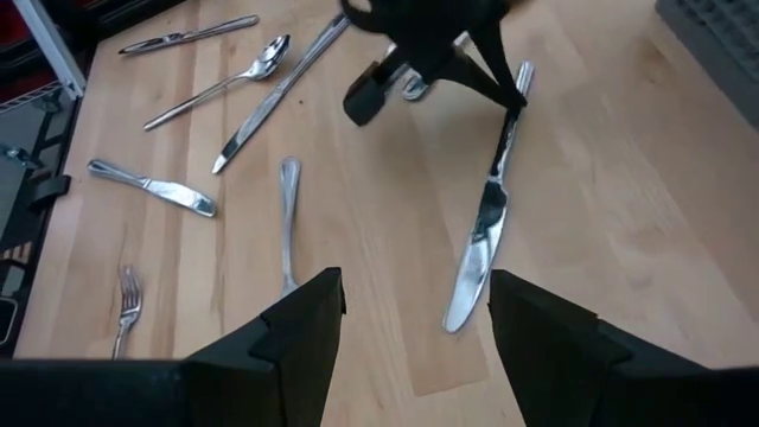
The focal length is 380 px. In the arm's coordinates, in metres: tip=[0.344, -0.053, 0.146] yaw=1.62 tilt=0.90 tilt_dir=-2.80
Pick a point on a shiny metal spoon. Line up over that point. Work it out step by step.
Shiny metal spoon: at (267, 61)
Spot straight below the gripper: (481, 354)
Offset right in the image: about -0.182 m
Offset up in the image: about 0.295 m
Image right, in the arm's axes = (cos(yaw), sin(yaw)) = (cos(1.62), sin(1.62)) = (-0.049, 0.999)
Image up, in the arm's axes = (-sin(yaw), cos(yaw)) = (-0.999, -0.049)
Move = offset right * image right + offset up * image up = -0.182 * (-0.049, 0.999) + 0.295 * (-0.999, -0.049) = (-0.286, -0.196) m
New position = tip + move = (0.344, -0.053) + (-0.286, -0.196) = (0.058, -0.249) m
Length of the move = sqrt((-0.286)^2 + (-0.196)^2) = 0.347 m
Lined up to begin with (within 0.02 m)? 0.347 >= 0.02, so no
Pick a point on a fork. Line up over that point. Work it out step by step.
Fork: at (131, 285)
Spot straight below the gripper: (481, 354)
Offset right in the image: about -0.302 m
Offset up in the image: about 0.070 m
Image right, in the arm's axes = (cos(yaw), sin(yaw)) = (cos(1.62), sin(1.62)) = (-0.049, 0.999)
Image up, in the arm's axes = (-sin(yaw), cos(yaw)) = (-0.999, -0.049)
Move = offset right * image right + offset up * image up = -0.302 * (-0.049, 0.999) + 0.070 * (-0.999, -0.049) = (-0.055, -0.305) m
New position = tip + move = (0.344, -0.053) + (-0.055, -0.305) = (0.289, -0.358) m
Length of the move = sqrt((-0.055)^2 + (-0.305)^2) = 0.310 m
Lined up to begin with (within 0.02 m)? 0.310 >= 0.02, so no
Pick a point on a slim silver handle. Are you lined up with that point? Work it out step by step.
Slim silver handle: at (291, 164)
Spot straight below the gripper: (481, 354)
Offset right in the image: about -0.147 m
Offset up in the image: about 0.167 m
Image right, in the arm's axes = (cos(yaw), sin(yaw)) = (cos(1.62), sin(1.62)) = (-0.049, 0.999)
Image up, in the arm's axes = (-sin(yaw), cos(yaw)) = (-0.999, -0.049)
Move = offset right * image right + offset up * image up = -0.147 * (-0.049, 0.999) + 0.167 * (-0.999, -0.049) = (-0.160, -0.155) m
New position = tip + move = (0.344, -0.053) + (-0.160, -0.155) = (0.184, -0.208) m
Length of the move = sqrt((-0.160)^2 + (-0.155)^2) = 0.223 m
Lined up (within 0.02 m)? 0.223 >= 0.02, so no
